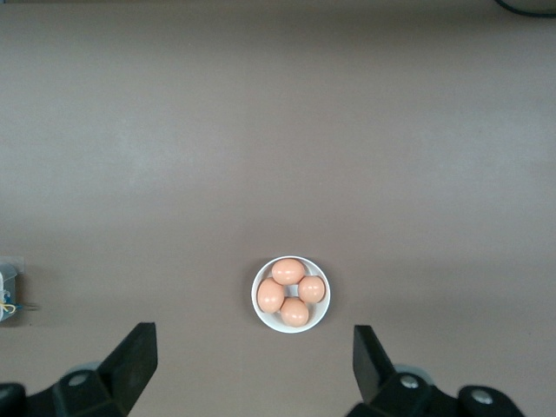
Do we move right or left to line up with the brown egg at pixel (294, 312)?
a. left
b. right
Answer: b
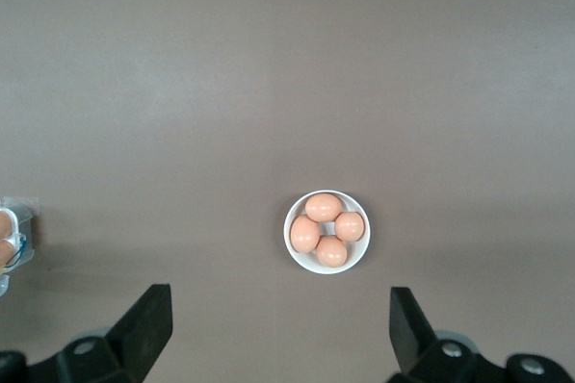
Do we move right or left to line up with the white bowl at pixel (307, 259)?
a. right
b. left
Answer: a
